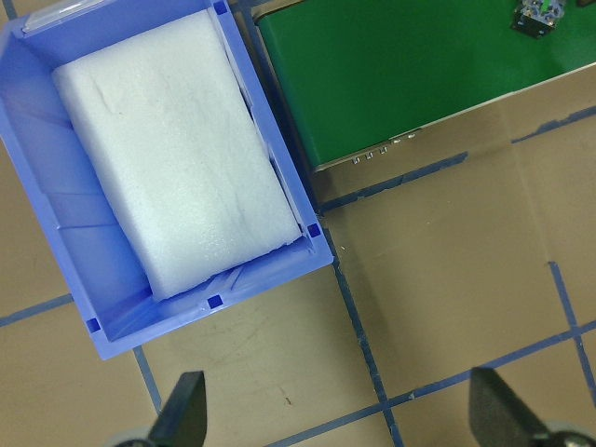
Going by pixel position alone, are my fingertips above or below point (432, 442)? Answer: above
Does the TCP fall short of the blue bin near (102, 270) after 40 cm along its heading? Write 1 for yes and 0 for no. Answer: 0
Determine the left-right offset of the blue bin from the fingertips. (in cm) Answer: 18.4 cm to the left
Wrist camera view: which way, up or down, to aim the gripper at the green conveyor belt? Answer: up
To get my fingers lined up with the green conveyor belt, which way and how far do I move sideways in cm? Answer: 5.4 cm to the right
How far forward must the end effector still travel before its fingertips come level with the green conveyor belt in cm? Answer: 26.5 cm
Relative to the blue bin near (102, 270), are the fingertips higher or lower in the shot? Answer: lower
